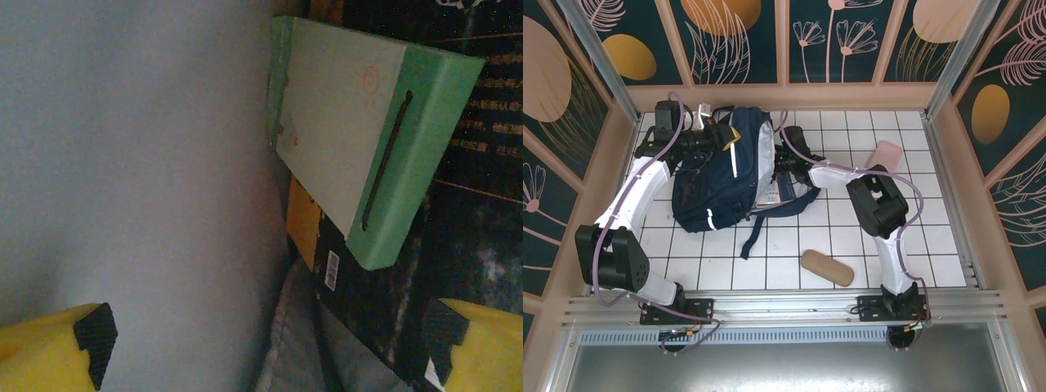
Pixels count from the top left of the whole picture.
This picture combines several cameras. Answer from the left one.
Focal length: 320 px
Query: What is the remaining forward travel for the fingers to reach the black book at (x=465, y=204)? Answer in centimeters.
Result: 4.2 cm.
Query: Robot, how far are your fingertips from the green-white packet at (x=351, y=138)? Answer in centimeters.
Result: 8.8 cm.
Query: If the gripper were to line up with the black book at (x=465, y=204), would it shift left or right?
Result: Right.
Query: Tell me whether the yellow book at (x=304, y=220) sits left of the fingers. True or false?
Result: False.
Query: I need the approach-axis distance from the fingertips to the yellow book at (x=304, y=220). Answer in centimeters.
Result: 13.8 cm.
